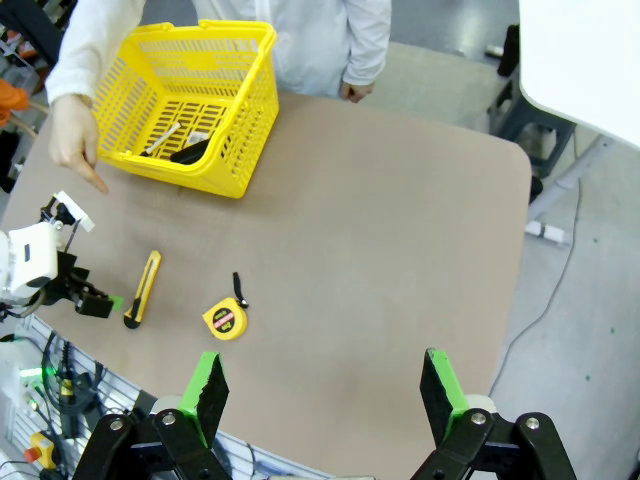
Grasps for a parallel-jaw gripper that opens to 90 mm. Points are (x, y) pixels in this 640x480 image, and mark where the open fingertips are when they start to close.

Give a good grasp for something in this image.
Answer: [[228, 346], [235, 293]]

